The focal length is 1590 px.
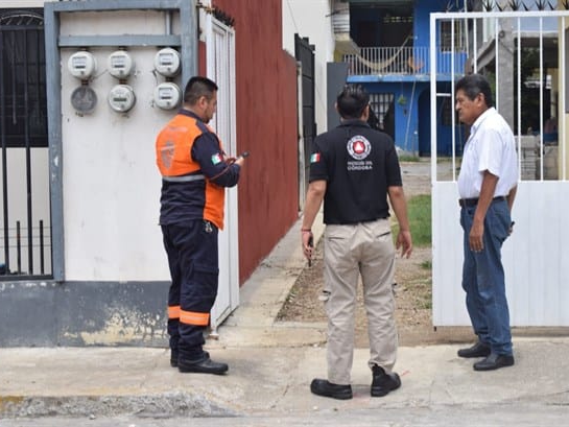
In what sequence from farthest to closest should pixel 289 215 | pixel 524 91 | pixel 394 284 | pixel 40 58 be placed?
pixel 524 91 → pixel 289 215 → pixel 40 58 → pixel 394 284

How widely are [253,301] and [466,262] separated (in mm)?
4319

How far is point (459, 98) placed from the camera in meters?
10.6

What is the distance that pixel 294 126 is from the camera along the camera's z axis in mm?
25337

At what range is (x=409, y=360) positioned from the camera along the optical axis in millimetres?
11206

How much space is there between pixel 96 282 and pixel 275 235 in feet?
30.5

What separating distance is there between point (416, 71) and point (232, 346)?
50415mm

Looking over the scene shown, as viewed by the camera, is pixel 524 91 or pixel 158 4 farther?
pixel 524 91

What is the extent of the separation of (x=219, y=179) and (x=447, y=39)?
4605 centimetres

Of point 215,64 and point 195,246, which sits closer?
point 195,246

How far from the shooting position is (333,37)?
4386cm

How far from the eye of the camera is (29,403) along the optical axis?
9.94m

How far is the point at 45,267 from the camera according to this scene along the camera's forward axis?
1290 cm

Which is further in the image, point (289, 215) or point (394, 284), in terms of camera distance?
point (289, 215)

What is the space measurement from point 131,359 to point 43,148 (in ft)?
7.74

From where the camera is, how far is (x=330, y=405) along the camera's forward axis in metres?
9.87

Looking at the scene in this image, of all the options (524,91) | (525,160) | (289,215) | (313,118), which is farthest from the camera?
(524,91)

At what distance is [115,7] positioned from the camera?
11.5m

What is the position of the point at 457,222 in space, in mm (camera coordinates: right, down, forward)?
(1265, 69, 11573)

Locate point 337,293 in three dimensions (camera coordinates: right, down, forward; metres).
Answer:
(0.33, 0.49, 9.74)

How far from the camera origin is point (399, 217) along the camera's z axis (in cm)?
981

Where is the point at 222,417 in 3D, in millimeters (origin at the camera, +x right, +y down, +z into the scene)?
(-379, 1253, 9755)

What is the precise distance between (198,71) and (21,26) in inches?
54.7
